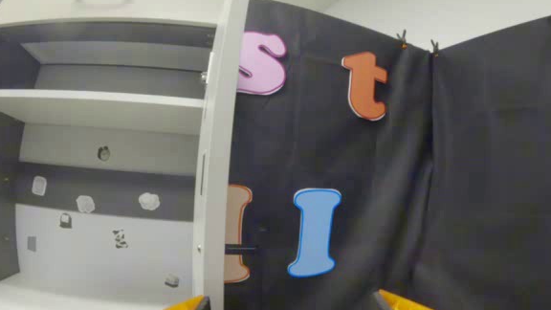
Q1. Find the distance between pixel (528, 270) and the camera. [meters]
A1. About 0.574 meters from the camera.

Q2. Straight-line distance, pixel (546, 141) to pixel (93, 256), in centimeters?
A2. Around 124.4 centimeters, point to point.

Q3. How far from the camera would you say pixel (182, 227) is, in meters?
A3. Close to 0.703 meters.

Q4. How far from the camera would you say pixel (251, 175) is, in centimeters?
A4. It's 83.3 centimeters away.

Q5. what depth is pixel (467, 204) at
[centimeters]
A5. I'd estimate 82.5 centimeters.

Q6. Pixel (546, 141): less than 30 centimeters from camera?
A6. No

